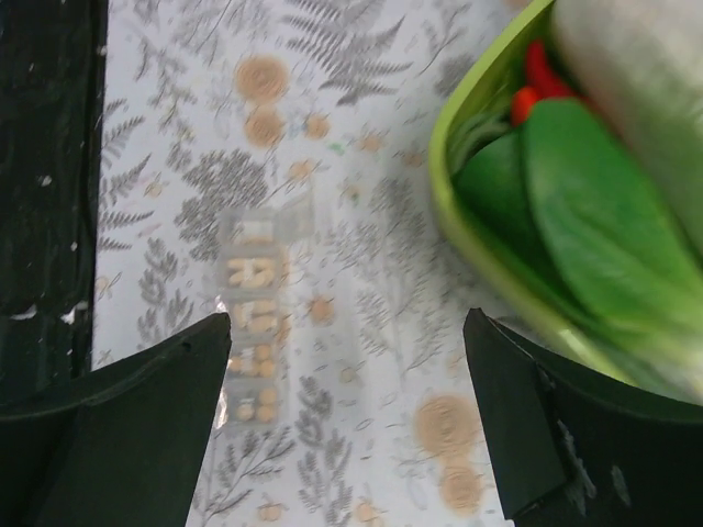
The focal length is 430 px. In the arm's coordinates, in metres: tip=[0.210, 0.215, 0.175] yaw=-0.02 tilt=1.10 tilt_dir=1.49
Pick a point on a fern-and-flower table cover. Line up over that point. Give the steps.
Fern-and-flower table cover: at (245, 103)
Spot straight below the gripper: (322, 344)
Offset right in the picture ≈ -0.063 m
Offset up in the picture ≈ 0.178 m
Picture right, in the arm's axes = (cos(yaw), sin(yaw)) = (cos(-0.02), sin(-0.02)) = (1.000, -0.020)
Picture up, in the arm's axes = (-sin(yaw), cos(yaw)) = (0.020, 1.000)
Move = offset right × picture right + offset up × picture up = -0.063 × (1.000, -0.020) + 0.178 × (0.020, 1.000) = (-0.059, 0.179) m
New position = tip + move = (0.210, 0.215) + (-0.059, 0.179) = (0.151, 0.394) m
Distance to move = √((-0.059)² + 0.179²) = 0.188 m
Lined up already (within 0.02 m)? 0.188 ≥ 0.02, so no
